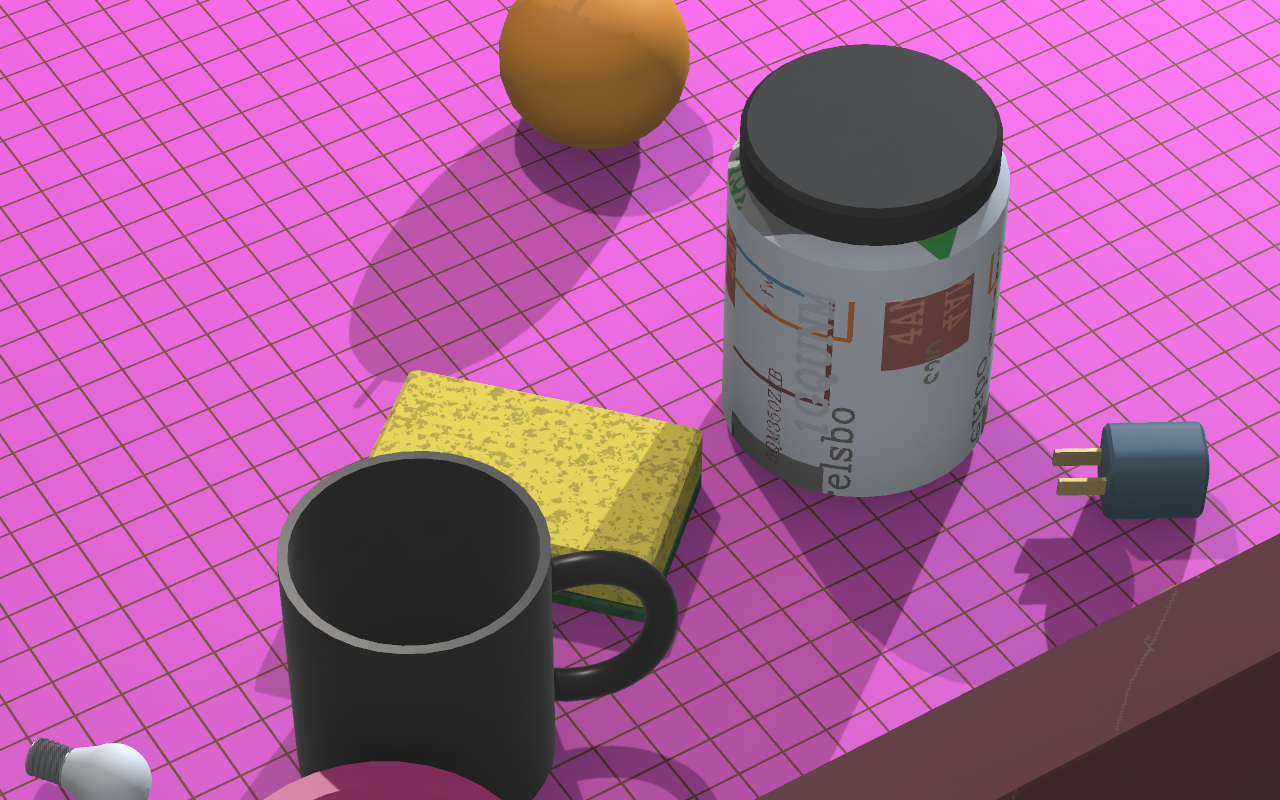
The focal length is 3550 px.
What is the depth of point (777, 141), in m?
1.057
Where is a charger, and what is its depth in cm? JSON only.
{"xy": [1143, 470], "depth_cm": 109.8}
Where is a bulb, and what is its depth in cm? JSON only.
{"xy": [91, 770], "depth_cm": 102.0}
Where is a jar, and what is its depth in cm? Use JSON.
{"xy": [863, 269], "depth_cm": 104.7}
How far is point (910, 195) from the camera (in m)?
1.041
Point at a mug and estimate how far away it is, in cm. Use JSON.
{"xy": [433, 584], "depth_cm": 105.7}
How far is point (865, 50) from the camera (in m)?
1.087
